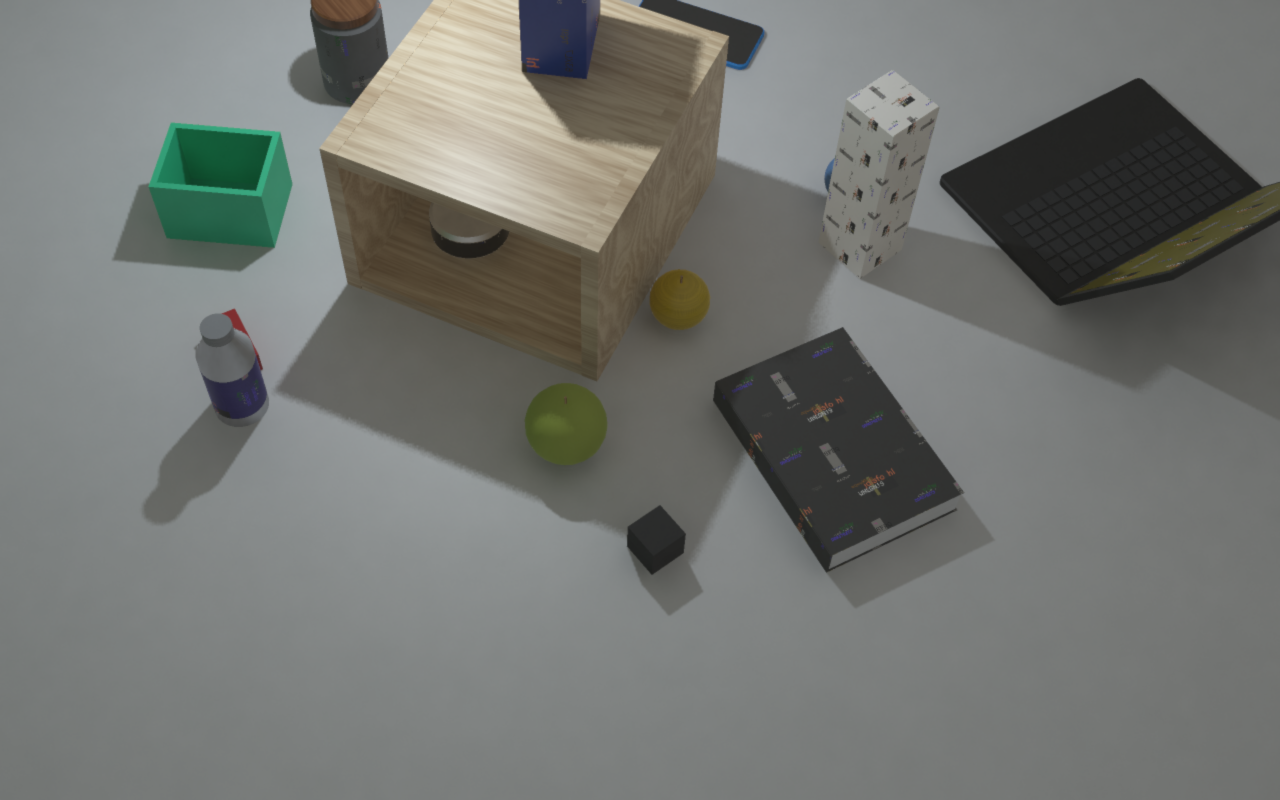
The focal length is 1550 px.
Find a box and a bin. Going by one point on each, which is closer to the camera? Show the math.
Box: pixel (877, 172), depth ≈ 155.1 cm
Bin: pixel (221, 168), depth ≈ 171.3 cm
Compare the depths: 155.1 < 171.3
Closer to the camera: box
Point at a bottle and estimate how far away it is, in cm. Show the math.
Pixel: (231, 372)
Opposite edges: (203, 378), (257, 360)
Size in pixels = √((257 - 203)² + (378 - 360)²) = 57 px
Physical size ≈ 5.3 cm
Depth = focal length × physical size / size in pixels = 1550 × 5.3 / 57 = 144.1 cm
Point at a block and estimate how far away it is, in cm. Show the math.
Pixel: (656, 539)
Opposite edges: (640, 518), (672, 560)
Size in pixels = √((672 - 640)² + (560 - 518)²) = 53 px
Physical size ≈ 5.0 cm
Depth = focal length × physical size / size in pixels = 1550 × 5.0 / 53 = 146.2 cm
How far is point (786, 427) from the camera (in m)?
1.534
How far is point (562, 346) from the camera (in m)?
1.602
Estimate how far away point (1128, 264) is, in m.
1.660
